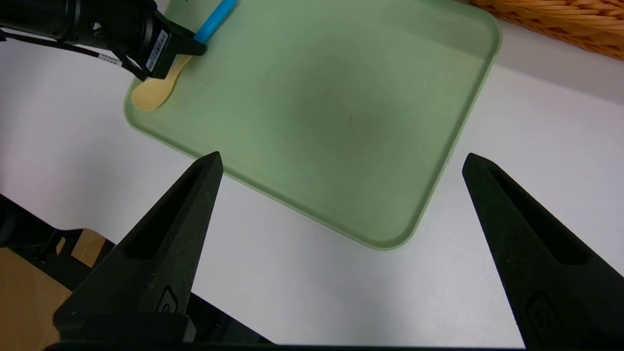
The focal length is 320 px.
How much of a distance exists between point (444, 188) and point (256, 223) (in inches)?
8.08

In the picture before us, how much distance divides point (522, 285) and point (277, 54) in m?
0.351

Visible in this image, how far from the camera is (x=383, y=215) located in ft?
1.078

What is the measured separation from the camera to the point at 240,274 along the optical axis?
35.6 cm

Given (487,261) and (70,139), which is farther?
(70,139)

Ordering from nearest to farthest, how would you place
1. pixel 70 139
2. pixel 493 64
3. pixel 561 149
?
pixel 561 149 → pixel 493 64 → pixel 70 139

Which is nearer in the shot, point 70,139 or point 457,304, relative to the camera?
point 457,304

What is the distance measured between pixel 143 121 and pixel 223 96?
0.113 m

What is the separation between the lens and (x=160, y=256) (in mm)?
74

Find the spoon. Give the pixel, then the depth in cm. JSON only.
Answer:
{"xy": [156, 90], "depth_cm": 39.1}

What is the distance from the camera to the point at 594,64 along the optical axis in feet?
0.996

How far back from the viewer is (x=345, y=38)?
355 mm

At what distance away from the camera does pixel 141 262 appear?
7.2cm

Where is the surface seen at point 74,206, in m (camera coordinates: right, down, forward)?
(-0.314, 0.038, 0.411)

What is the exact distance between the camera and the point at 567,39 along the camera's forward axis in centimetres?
30.5

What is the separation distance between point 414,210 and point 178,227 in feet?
0.911

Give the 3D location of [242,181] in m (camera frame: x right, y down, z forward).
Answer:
(-0.083, 0.004, 0.363)

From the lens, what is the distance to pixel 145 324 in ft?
0.190
